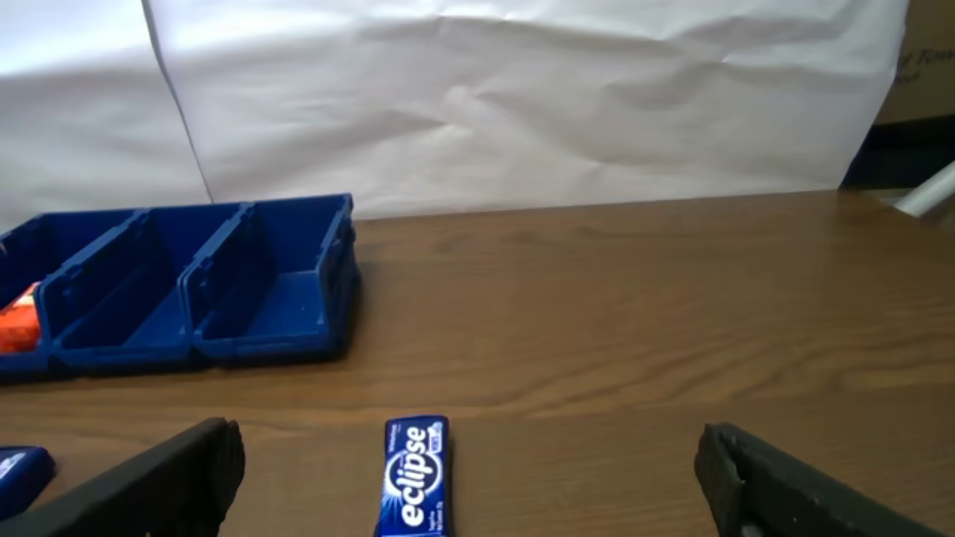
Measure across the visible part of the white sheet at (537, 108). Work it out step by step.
True size ≈ 79.3 cm
Edge pixels: (185, 108), (879, 108)
Size in the image = 879 − 185 = 694 px
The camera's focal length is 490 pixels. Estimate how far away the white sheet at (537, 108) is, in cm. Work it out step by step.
Distance = focal length × true size ÷ size in the image = 490 × 79.3 ÷ 694 = 56.0 cm
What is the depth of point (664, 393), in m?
0.329
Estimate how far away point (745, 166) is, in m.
0.590
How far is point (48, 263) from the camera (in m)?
0.425
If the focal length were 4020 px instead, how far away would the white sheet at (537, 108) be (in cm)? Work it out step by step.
Distance = focal length × true size ÷ size in the image = 4020 × 79.3 ÷ 694 = 459.3 cm
